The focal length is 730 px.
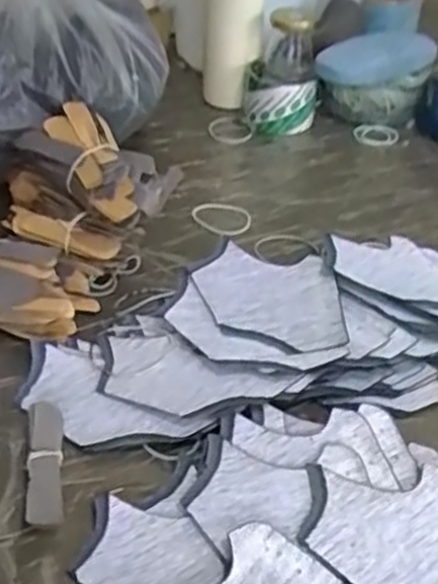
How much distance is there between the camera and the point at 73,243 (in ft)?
1.919

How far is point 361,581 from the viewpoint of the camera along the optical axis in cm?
39.8

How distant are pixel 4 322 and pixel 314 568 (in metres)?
0.284

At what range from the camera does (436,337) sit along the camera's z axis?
0.533 m

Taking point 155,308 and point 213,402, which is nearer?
point 213,402

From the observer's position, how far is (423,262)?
1.966 feet

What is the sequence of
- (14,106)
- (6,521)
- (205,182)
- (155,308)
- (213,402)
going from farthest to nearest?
(205,182) → (14,106) → (155,308) → (213,402) → (6,521)

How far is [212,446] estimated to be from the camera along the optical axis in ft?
1.534

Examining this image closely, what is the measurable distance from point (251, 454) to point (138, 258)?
225mm

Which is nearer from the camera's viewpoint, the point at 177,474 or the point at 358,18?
the point at 177,474

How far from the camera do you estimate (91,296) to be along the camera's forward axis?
23.26 inches

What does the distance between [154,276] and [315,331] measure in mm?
167

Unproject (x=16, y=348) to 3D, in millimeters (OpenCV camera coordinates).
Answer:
(-150, 42, 551)

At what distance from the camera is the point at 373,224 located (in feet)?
2.287

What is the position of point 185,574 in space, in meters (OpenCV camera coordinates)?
(-0.018, 0.156, 0.410)

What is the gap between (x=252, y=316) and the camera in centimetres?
53.3

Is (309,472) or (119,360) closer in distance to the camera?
(309,472)

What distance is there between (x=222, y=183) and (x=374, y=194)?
15.5cm

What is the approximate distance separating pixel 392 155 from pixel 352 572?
510mm

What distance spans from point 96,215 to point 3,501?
0.239m

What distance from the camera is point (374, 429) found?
47.5 centimetres

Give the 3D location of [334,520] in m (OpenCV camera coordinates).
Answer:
(0.067, 0.132, 0.423)

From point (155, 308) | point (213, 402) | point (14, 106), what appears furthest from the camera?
point (14, 106)
